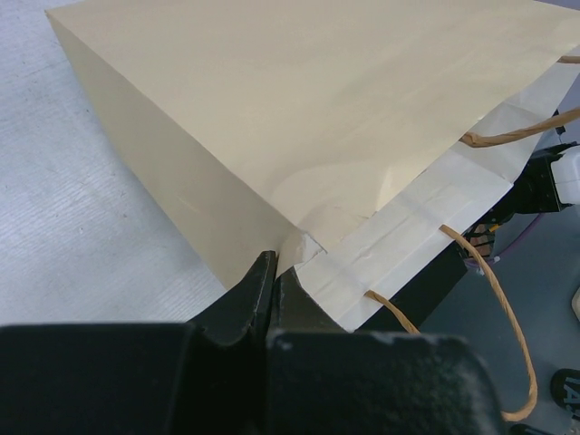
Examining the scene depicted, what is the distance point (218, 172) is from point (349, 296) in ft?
0.537

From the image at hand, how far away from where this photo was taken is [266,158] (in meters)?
0.139

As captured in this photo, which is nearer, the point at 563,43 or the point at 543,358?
the point at 563,43

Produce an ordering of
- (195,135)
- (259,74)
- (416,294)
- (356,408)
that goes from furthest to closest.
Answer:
1. (416,294)
2. (259,74)
3. (195,135)
4. (356,408)

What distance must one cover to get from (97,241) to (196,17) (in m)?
0.211

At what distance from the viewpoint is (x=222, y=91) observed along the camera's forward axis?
16.5 cm

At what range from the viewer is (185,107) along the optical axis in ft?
0.525

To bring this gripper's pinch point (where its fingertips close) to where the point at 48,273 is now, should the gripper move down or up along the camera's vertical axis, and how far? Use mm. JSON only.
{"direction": "down", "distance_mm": 27}

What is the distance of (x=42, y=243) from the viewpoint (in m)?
0.299

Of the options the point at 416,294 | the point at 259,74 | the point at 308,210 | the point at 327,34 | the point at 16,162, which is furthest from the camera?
the point at 416,294

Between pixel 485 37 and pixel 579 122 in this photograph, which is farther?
pixel 579 122

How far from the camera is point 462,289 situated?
0.520 metres

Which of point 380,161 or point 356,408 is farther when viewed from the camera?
point 380,161

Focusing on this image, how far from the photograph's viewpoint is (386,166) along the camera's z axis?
0.430ft

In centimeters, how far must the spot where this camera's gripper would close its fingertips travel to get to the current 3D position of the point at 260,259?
1.6

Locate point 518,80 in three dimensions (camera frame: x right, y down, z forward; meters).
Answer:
(0.107, -0.065, 0.163)

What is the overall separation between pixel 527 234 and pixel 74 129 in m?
0.660

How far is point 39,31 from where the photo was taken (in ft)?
0.998

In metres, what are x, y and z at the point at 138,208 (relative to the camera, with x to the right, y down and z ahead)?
(-0.141, -0.012, 0.333)

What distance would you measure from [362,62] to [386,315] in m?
0.352

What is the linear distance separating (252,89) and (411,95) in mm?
72

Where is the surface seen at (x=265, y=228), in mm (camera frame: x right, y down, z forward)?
(-9, 3, 138)

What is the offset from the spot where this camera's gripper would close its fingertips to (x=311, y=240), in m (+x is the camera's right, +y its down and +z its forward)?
(0.012, -0.011, -0.035)

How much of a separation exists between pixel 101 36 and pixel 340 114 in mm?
152

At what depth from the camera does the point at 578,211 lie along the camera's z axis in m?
0.659

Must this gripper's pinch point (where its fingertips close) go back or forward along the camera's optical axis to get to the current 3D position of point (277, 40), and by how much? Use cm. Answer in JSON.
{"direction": "forward", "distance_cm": 3.9}

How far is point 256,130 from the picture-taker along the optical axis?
14.8 cm
